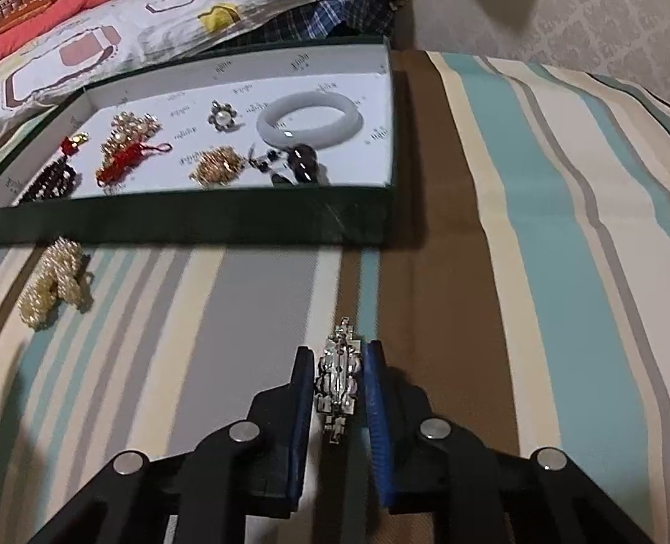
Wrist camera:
> Is the silver rhinestone brooch seen at <340, 378> less than 9 centimetres from the camera?
No.
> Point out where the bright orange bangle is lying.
The bangle is pale grayish-white, not orange; it's in the box.
> How far away from the viewer does the striped bedspread seen at <567, 274> sit (centimeters)? Leave out the unit.
15.1
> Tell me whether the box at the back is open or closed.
The box is open, with its contents showing.
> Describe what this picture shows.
A black gripper is around a sparkly silver piece of jewelry on a striped cloth, with a box of assorted jewelry behind it and a pearl strand to the left.
